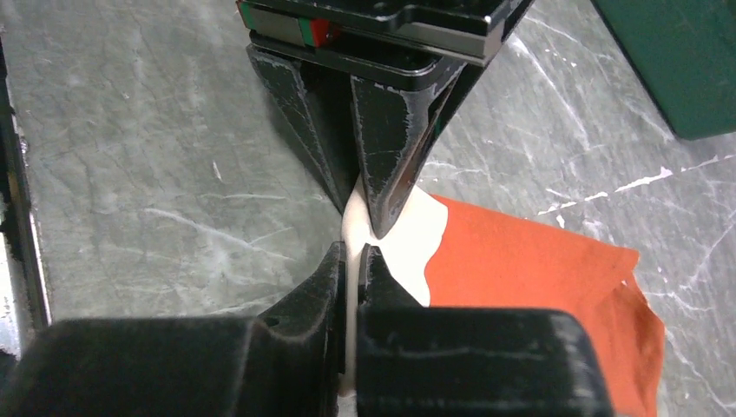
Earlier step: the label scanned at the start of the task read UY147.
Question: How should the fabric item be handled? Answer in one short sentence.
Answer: Grip it gently but firmly by the edge and move slowly so it doesn't slip or bunch up.

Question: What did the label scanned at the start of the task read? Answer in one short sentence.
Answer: The scanned label read UY147.

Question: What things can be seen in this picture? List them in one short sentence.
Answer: There are two black grippers, an orange and white cloth, a grey marbled surface and part of a dark green object.

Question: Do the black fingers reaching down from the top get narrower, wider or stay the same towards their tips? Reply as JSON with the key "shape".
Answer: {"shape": "narrower towards the tips"}

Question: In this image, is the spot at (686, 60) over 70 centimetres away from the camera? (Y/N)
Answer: N

